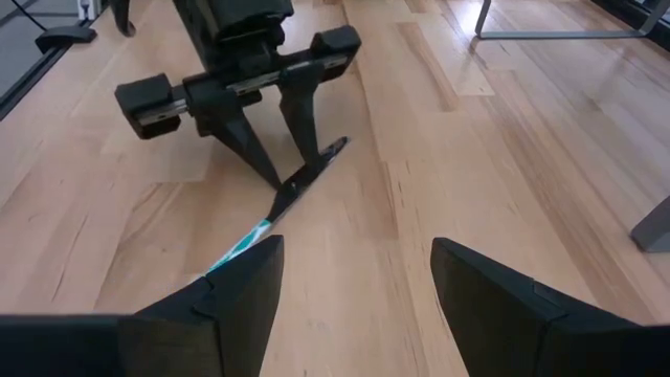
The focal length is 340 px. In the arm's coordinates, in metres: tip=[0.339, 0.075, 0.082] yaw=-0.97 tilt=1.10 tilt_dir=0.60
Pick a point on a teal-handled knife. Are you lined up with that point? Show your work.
Teal-handled knife: pixel (298, 182)
Spot straight below the gripper: (351, 350)
Gap right in the picture: about -0.036 m
Gap up in the picture: about 0.121 m
Picture right, in the arm's axes = (cos(yaw), sin(yaw)) = (cos(-0.97), sin(-0.97)) = (0.565, -0.825)
Picture up, in the arm's axes = (-sin(yaw), cos(yaw)) = (0.825, 0.565)
Move = gap right * picture right + gap up * picture up = -0.036 * (0.565, -0.825) + 0.121 * (0.825, 0.565) = (0.079, 0.098) m
Goal = tip + move = (0.339, 0.075) + (0.079, 0.098) = (0.418, 0.173) m
Length of the move = sqrt(0.079^2 + 0.098^2) = 0.126 m
Lined up (within 0.02 m)? 0.126 >= 0.02, so no
